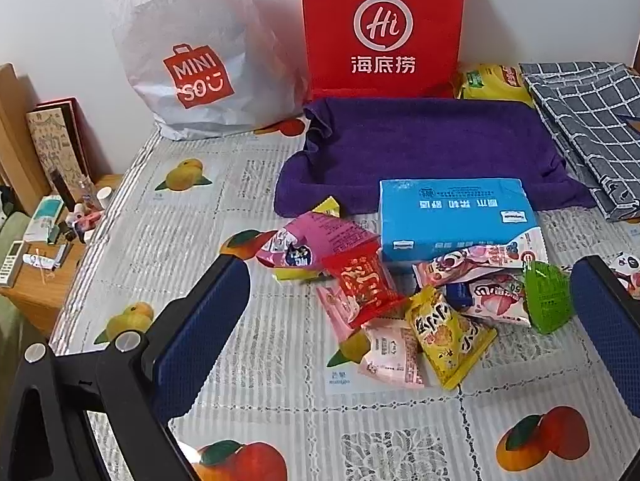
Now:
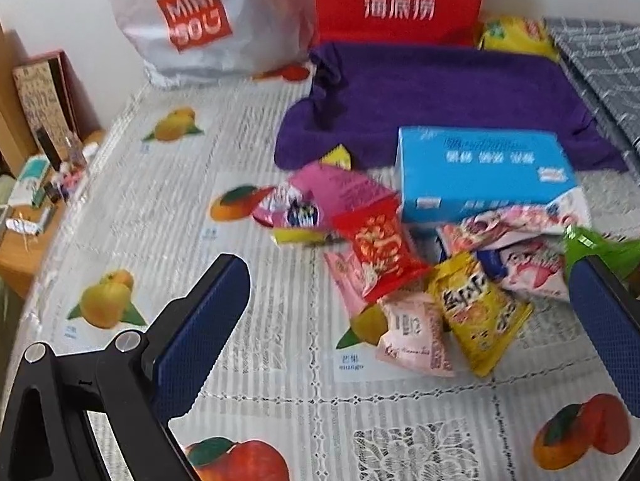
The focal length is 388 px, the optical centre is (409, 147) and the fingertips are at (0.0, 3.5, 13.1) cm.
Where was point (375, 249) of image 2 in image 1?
[357, 284]
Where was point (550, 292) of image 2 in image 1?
[512, 319]
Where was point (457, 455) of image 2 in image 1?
[429, 456]
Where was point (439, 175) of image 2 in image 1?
[413, 220]
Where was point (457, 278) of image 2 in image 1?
[426, 307]
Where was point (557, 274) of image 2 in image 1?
[519, 303]
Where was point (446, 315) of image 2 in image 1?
[419, 339]
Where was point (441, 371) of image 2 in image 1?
[414, 385]
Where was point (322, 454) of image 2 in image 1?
[314, 454]
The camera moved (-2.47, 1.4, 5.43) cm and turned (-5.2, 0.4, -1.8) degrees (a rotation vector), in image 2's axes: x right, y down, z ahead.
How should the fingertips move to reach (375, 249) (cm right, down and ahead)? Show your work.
Match in image 1: (357, 284)
Lens distortion: too large to triangulate
Estimated depth ~ 25.8 cm
Right of the camera ~ -2.3 cm
Down from the camera ~ 7.0 cm
Offset = (right, down, depth) - fingertips = (-2.3, 7.0, 25.8) - (0.0, 3.5, 13.1) = (-2.3, 3.5, 12.7) cm
Between the fingers? no
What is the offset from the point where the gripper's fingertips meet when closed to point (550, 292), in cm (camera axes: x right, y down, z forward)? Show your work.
Match in image 1: (512, 319)
Lens distortion: too large to triangulate
Estimated depth ~ 27.3 cm
Right of the camera ~ 11.0 cm
Down from the camera ~ 11.3 cm
Offset = (right, down, depth) - fingertips = (11.0, 11.3, 27.3) - (0.0, 3.5, 13.1) = (11.0, 7.8, 14.2) cm
Between the fingers? no
